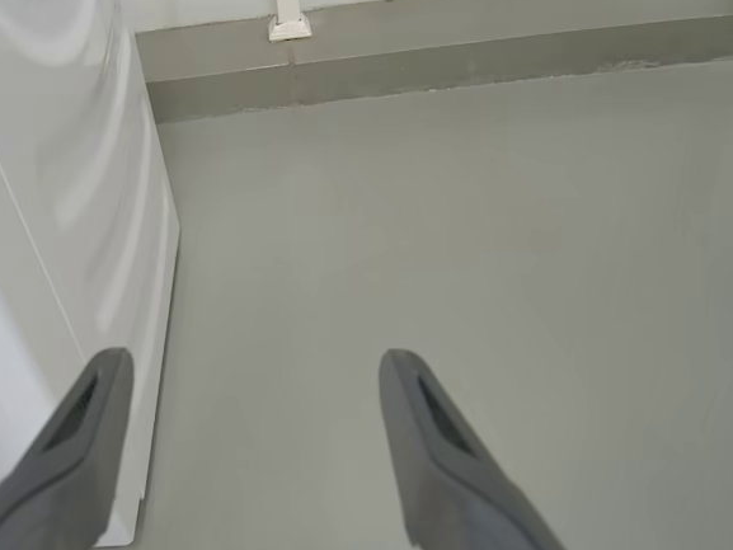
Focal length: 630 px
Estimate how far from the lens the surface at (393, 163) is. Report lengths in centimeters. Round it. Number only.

96

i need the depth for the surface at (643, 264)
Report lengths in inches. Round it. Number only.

30

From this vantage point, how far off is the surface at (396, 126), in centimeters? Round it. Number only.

104

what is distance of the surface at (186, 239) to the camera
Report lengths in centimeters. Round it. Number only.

82

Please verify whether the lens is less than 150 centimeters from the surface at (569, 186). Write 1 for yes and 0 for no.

1

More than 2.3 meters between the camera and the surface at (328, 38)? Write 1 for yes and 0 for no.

0

